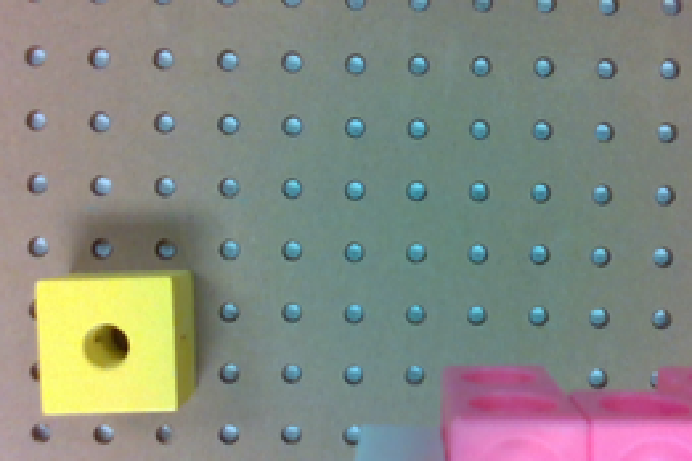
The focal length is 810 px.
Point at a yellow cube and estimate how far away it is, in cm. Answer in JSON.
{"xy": [115, 332], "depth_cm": 32.7}
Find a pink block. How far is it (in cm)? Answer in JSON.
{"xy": [658, 446], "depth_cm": 11.3}
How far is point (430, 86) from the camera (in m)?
0.33
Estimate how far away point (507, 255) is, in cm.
33.4
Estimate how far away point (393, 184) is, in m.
0.33
